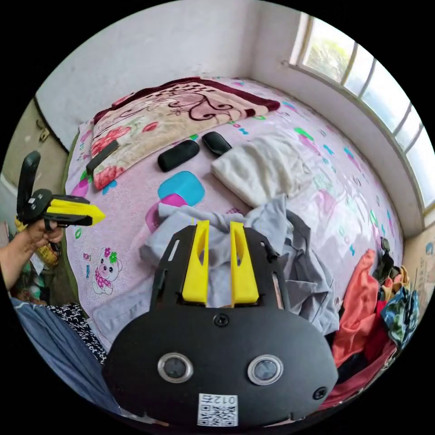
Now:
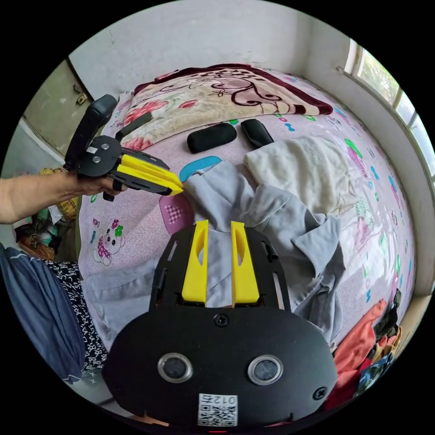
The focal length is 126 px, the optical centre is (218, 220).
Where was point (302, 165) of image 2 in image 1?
[260, 162]
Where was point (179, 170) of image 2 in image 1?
[156, 189]
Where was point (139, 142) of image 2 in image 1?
[113, 170]
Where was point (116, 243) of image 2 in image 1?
[113, 269]
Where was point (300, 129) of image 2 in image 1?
[253, 131]
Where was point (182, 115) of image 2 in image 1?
[148, 139]
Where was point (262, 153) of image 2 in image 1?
[225, 160]
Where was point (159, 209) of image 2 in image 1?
[147, 227]
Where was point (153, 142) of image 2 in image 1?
[125, 168]
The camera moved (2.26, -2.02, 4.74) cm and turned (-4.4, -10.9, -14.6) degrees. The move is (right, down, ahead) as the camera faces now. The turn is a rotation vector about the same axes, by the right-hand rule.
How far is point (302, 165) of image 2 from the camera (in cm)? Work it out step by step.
Match in image 1: (260, 162)
Lens distortion: too large to triangulate
Estimated depth ≈ 26.9 cm
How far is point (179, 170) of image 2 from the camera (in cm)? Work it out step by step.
Match in image 1: (156, 189)
Lens distortion: too large to triangulate
Estimated depth ≈ 34.2 cm
